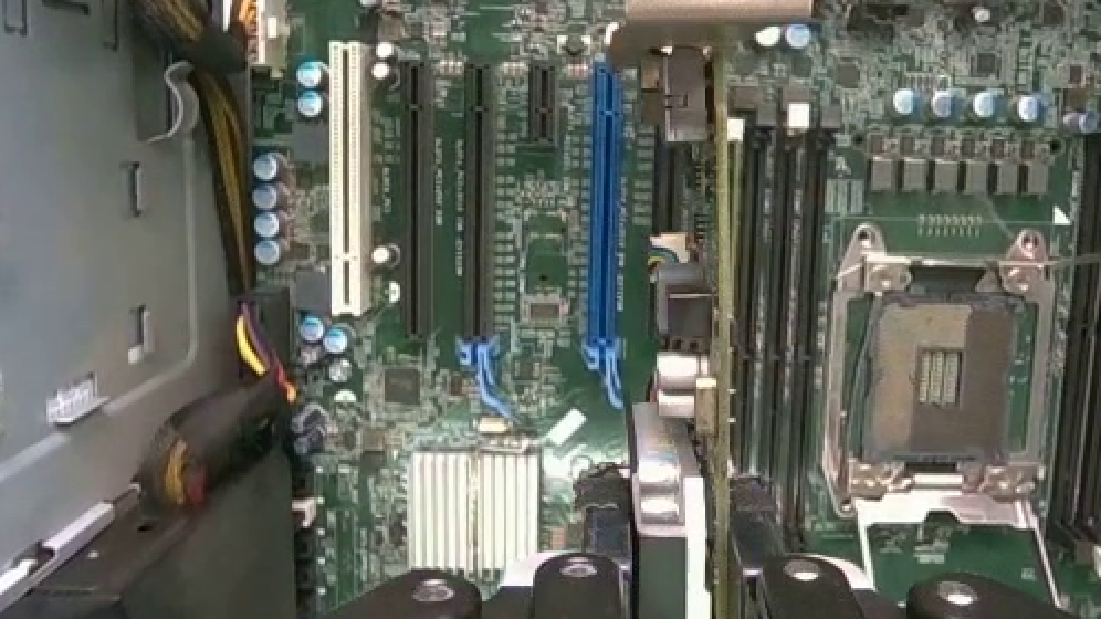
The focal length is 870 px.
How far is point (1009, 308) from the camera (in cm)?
29.3
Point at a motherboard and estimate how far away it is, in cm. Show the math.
Location: (483, 217)
Edges: (257, 250), (1084, 269)
Size in pixels = √((1084 − 257)² + (269 − 250)²) = 827 px
Physical size ≈ 27.4 cm
Depth = focal length × physical size / size in pixels = 870 × 27.4 / 827 = 28.8 cm
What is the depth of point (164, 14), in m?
0.209
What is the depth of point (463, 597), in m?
0.098
